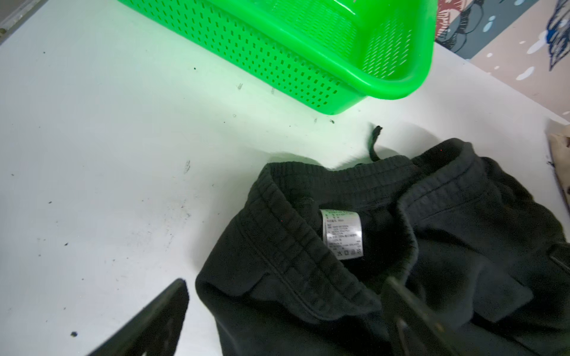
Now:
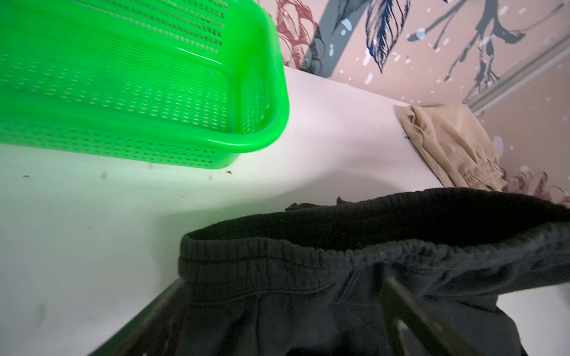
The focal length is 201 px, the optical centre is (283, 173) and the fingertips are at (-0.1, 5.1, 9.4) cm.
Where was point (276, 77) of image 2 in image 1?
[423, 32]
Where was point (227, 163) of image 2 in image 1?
[337, 110]
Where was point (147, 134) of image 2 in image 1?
[290, 44]
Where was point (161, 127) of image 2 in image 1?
[305, 41]
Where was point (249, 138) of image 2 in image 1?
[381, 84]
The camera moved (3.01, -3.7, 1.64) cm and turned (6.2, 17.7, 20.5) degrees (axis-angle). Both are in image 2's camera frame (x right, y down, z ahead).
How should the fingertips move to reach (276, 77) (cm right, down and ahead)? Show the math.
Same point in image 1: (423, 32)
Lens distortion: small
Without the rotation = (423, 32) rotated by (-6.2, -17.7, -20.5) degrees = (298, 52)
Shift in y = 52 − 77 = -25 px
Pixels from centre = 52 − 173 = -121 px
Depth = (focal length × move down − pixels from centre × move ahead) / shift = (201 × (-3.7) − (-121) × 1.64) / (-25) = (-743.7 − (-198.44)) / (-25) = -545.26 / (-25) = 21.8 cm
Right of the camera ≈ -0.8 cm
Down from the camera ≈ -9.7 cm
Offset = (right, down, depth) − fingertips = (-0.8, -9.7, 21.8) − (-0.1, 5.1, 9.4) = (-0.7, -14.8, 12.4) cm
Between the fingers? no
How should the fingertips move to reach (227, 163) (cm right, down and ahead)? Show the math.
Same point in image 1: (337, 110)
Lens distortion: small, but non-square pixels can throw off triangulation
Estimated depth ≈ 23.2 cm
Right of the camera = (x − centre x) × depth / focal length = (227 − 283) × 23.2 / 201 = -6.5 cm
Down from the camera = (y − centre y) × depth / focal length = (163 − 173) × 23.2 / 201 = -1.2 cm
Offset = (right, down, depth) − fingertips = (-6.5, -1.2, 23.2) − (-0.1, 5.1, 9.4) = (-6.4, -6.3, 13.8) cm
Between the fingers? no
